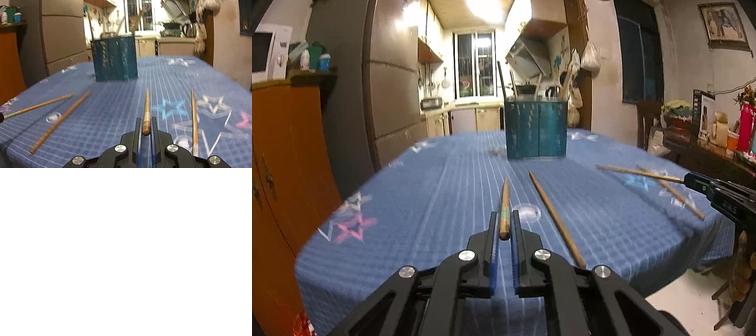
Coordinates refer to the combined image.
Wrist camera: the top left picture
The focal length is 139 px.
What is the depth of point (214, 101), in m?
0.260
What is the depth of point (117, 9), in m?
3.113
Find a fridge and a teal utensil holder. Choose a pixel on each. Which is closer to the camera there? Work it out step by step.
Fridge: at (62, 6), depth ≈ 82.9 cm
Teal utensil holder: at (114, 58), depth ≈ 40.2 cm
Comparison: 40.2 < 82.9
Answer: teal utensil holder
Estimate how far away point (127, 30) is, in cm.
339.6
